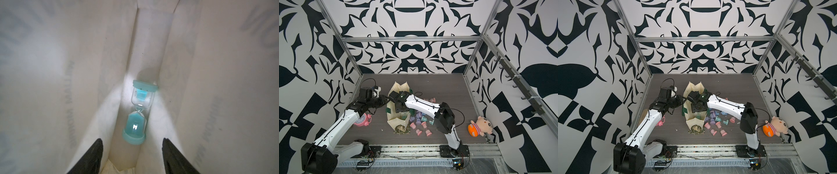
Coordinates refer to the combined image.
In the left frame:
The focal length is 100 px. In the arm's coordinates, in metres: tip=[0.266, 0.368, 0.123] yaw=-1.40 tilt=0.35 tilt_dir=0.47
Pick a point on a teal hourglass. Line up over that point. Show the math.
Teal hourglass: pixel (139, 111)
Spot straight below the gripper: (142, 108)
Error right in the picture ≈ -0.005 m
Error up in the picture ≈ -0.006 m
Picture right, in the arm's axes = (cos(yaw), sin(yaw)) = (cos(-1.40), sin(-1.40)) = (0.170, -0.985)
Picture up, in the arm's axes = (-sin(yaw), cos(yaw)) = (0.985, 0.170)
Move = error right × picture right + error up × picture up = -0.005 × (0.170, -0.985) + (-0.006) × (0.985, 0.170) = (-0.007, 0.004) m
Target = tip + move = (0.266, 0.368) + (-0.007, 0.004) = (0.259, 0.372) m
Distance to move = √((-0.007)² + 0.004²) = 0.008 m
Lined up before the move (within 0.02 m)? 0.008 < 0.02, so yes
